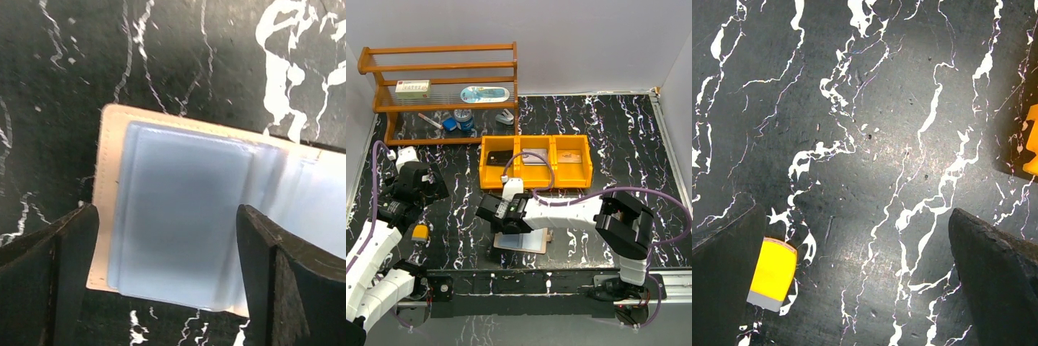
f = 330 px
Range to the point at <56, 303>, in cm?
10.0 centimeters
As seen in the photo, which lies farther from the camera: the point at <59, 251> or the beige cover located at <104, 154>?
The beige cover located at <104, 154>
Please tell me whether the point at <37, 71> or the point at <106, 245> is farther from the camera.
The point at <106, 245>
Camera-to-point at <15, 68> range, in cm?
15.6 centimeters
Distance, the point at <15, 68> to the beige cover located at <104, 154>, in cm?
5.7 centimeters
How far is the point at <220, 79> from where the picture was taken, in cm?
14.9 centimeters
